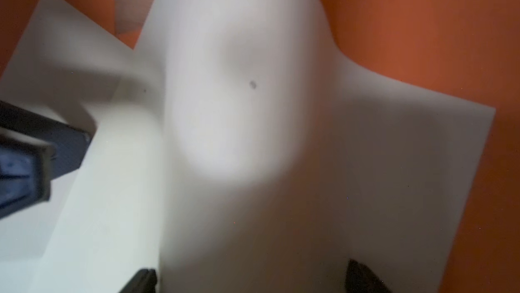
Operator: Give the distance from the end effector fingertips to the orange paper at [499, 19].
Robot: 11.8 centimeters
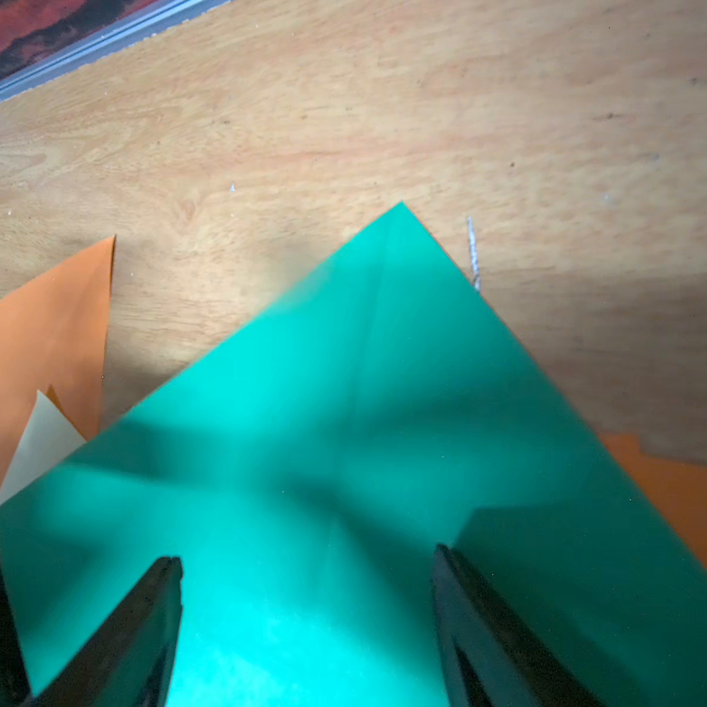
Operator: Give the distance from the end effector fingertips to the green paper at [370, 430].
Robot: 3.8 centimeters
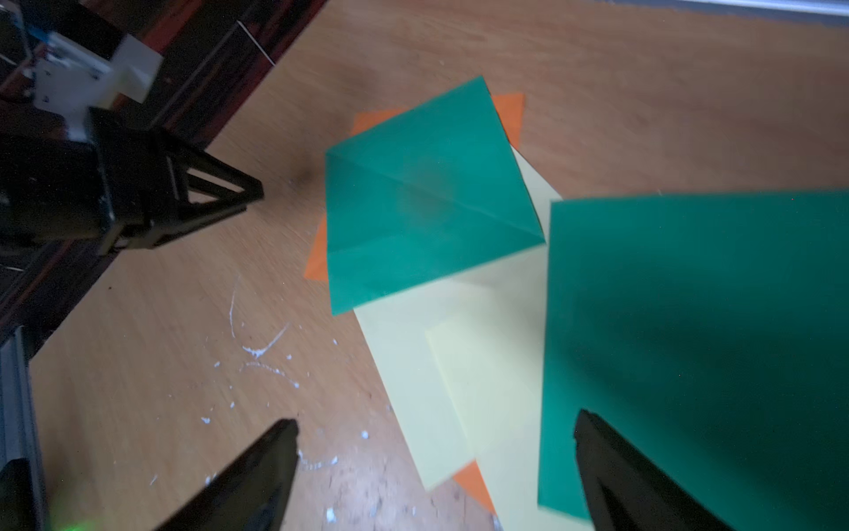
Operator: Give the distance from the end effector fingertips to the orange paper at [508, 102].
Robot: 27.4 centimeters
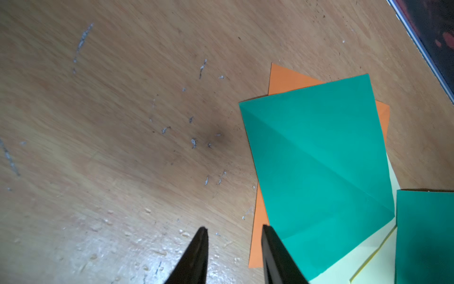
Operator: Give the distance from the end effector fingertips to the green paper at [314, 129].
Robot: 14.3 centimeters
